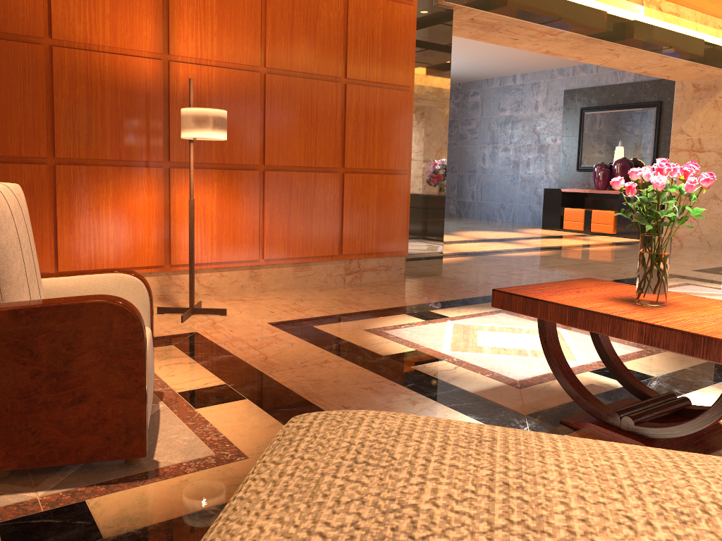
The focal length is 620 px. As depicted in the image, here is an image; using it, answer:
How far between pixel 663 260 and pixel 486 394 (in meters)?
1.03

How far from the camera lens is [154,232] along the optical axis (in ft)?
15.7

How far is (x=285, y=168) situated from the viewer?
538 cm

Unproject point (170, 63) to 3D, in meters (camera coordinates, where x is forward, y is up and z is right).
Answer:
(4.71, 1.37, -1.44)

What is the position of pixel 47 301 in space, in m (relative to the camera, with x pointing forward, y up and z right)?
(2.04, -0.18, -1.02)

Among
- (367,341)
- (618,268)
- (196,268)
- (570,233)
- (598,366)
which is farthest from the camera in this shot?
(570,233)

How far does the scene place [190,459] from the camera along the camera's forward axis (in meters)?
2.24

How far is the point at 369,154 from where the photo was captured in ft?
19.1

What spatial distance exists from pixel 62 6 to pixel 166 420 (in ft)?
10.3

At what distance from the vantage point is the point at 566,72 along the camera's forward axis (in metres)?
13.5

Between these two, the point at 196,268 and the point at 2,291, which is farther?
the point at 196,268

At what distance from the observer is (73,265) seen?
4.47 m

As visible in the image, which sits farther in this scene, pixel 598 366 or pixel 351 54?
pixel 351 54

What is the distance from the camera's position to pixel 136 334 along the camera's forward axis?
2087 mm

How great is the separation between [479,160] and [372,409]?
44.4ft

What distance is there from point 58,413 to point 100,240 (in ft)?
8.97

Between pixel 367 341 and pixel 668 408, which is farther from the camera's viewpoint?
pixel 367 341

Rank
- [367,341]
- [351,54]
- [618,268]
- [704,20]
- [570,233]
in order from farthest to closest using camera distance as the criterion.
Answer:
[570,233] → [704,20] → [618,268] → [351,54] → [367,341]

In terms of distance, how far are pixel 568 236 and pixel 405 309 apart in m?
7.70

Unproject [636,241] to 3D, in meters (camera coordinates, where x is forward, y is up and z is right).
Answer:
(10.92, 0.06, 4.81)

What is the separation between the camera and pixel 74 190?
4.42 meters

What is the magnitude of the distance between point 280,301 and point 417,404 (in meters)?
2.40

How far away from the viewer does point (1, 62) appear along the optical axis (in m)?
4.09
